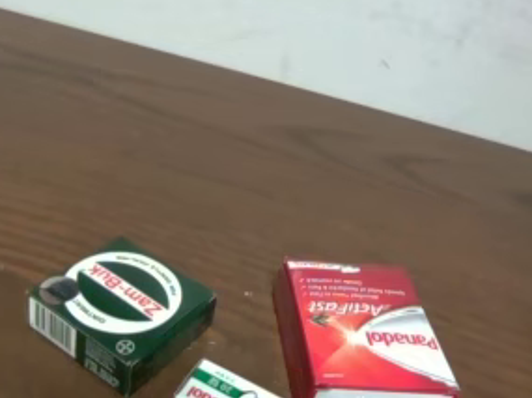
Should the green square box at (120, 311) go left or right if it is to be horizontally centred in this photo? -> Right.
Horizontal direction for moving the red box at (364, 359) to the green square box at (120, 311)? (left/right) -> Left.
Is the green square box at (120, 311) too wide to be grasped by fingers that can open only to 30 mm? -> Yes.
